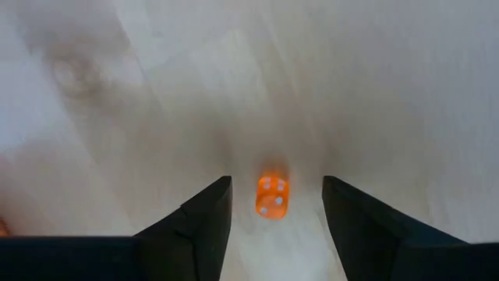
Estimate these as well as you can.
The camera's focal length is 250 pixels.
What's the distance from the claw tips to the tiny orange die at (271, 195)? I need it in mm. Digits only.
6
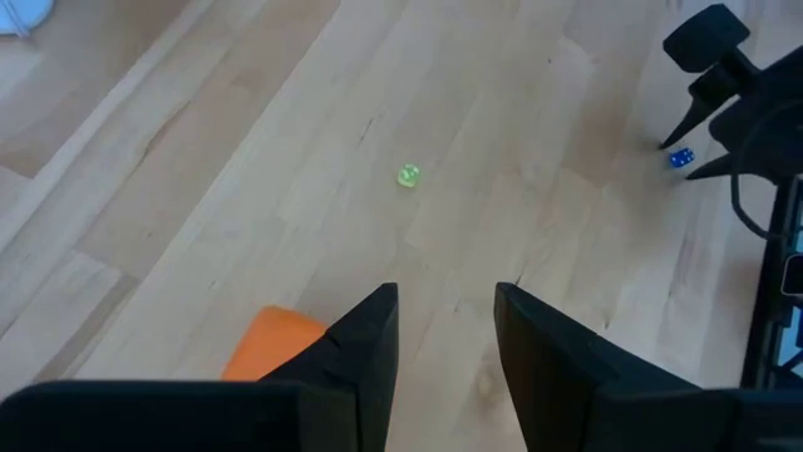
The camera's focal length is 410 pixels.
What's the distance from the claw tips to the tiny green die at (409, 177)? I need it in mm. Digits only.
219
